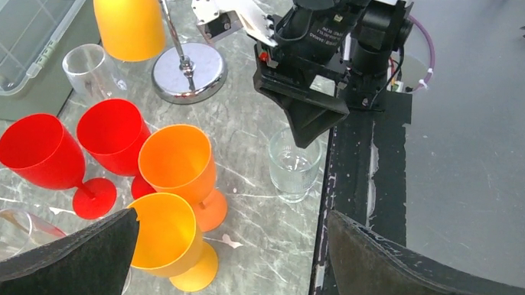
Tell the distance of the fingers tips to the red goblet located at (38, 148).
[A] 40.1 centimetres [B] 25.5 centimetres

A

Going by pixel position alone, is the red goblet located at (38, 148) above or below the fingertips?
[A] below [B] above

B

